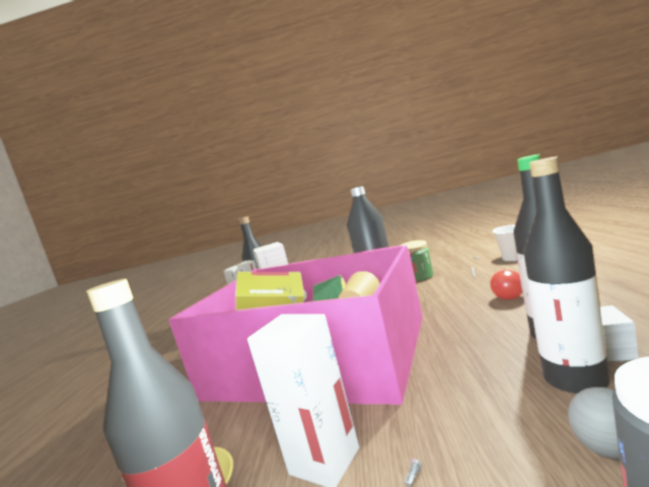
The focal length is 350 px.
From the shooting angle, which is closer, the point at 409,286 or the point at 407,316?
the point at 407,316

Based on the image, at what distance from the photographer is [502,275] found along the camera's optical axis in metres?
0.757

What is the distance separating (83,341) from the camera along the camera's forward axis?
1.306 metres

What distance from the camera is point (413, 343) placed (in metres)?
0.657

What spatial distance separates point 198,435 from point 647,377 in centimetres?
37.2

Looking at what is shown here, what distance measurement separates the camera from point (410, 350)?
24.60 inches

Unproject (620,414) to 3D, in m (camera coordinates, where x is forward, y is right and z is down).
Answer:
(0.273, 0.228, 0.132)

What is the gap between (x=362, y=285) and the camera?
0.671 metres

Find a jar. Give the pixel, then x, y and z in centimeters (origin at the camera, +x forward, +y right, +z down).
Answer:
(420, 261), at (101.0, 27.4, 5.1)

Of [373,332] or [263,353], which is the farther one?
[373,332]

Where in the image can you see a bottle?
(149, 404)

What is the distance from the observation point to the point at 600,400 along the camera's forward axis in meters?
0.352

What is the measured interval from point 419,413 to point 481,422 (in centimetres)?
8.1

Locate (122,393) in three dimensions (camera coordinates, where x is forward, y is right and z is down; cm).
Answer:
(28.9, -16.5, 12.2)

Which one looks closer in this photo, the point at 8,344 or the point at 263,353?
the point at 263,353

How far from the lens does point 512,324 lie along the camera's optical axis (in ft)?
2.188

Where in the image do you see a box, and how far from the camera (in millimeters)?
(305, 397), 389 millimeters

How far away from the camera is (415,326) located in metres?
0.700

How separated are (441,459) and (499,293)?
0.445 m

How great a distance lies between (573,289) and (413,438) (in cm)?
27.1
